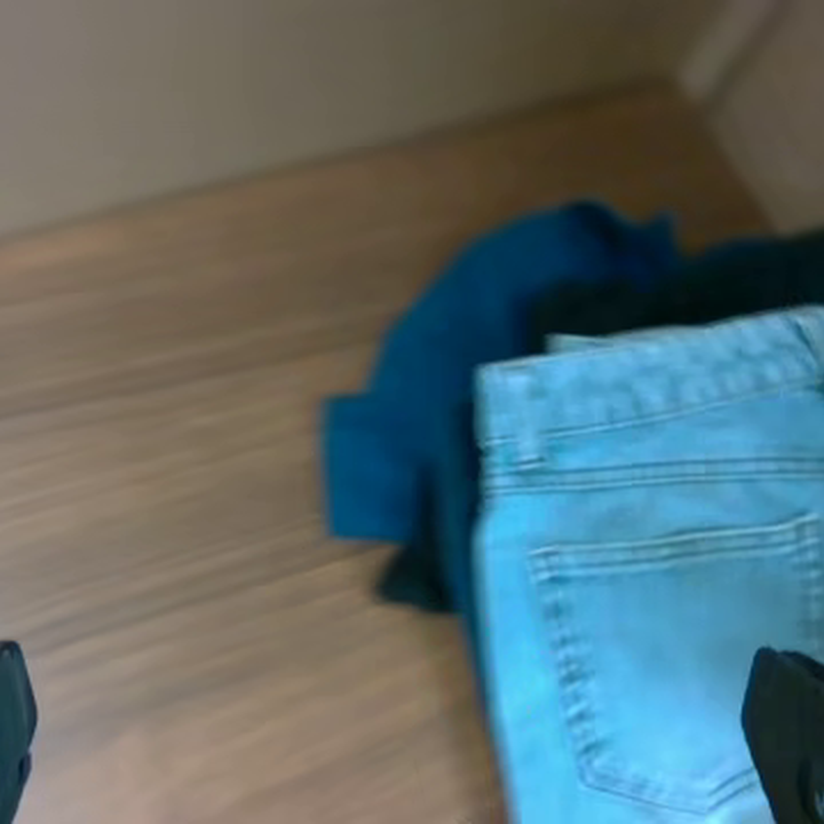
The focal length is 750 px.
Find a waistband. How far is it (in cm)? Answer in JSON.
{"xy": [669, 369], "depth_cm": 35.8}
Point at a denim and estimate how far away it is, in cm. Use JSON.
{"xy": [715, 523], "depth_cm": 34.1}
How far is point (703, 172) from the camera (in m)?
0.533
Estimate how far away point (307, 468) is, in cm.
40.6
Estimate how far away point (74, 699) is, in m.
0.346
